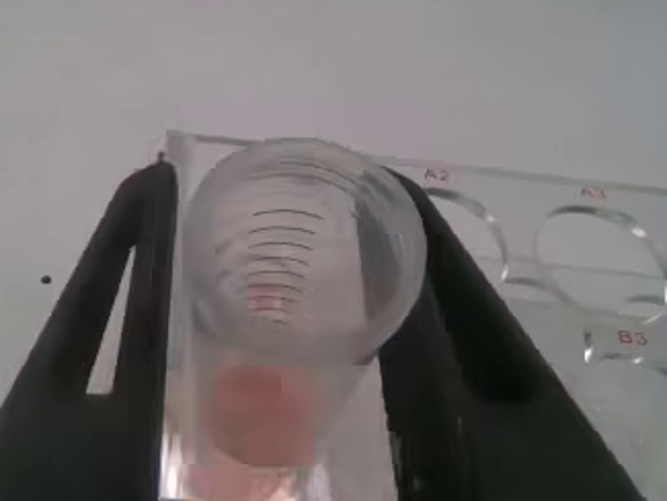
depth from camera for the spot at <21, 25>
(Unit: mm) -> 234 millimeters.
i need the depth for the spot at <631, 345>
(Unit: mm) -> 178 millimeters.
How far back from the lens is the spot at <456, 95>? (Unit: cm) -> 26.4 centimeters.
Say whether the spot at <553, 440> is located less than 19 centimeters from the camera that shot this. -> Yes.
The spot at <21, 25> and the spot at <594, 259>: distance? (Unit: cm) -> 20.9 centimeters.
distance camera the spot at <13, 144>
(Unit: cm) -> 20.9 centimeters.
